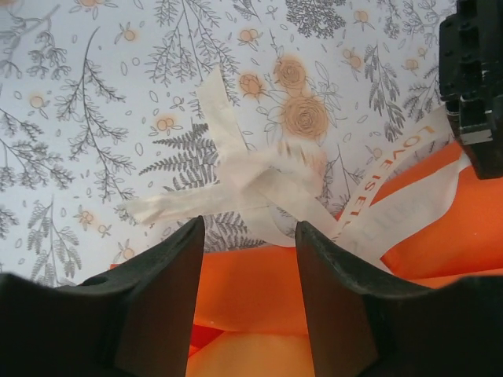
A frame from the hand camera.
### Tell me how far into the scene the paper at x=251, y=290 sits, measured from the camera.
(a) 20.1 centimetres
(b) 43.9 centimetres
a

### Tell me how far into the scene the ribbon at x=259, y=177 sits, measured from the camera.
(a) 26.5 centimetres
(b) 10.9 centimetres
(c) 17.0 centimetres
a

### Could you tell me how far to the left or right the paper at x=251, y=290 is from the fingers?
right by 0.1 centimetres

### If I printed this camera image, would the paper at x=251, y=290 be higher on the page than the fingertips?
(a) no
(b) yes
a

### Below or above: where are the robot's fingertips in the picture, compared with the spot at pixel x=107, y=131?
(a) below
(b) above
a

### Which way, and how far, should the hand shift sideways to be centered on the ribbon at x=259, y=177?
right by 0.7 centimetres

